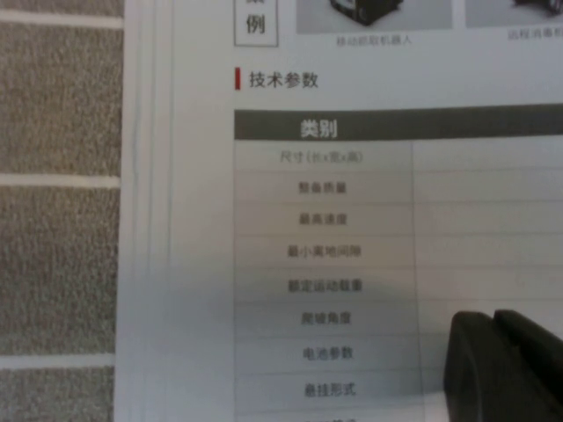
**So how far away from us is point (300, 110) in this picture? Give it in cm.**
Estimated at 13.9 cm.

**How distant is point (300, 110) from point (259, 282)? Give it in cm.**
About 4.6 cm, straight-line.

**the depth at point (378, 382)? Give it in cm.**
Somewhere near 12.5 cm.

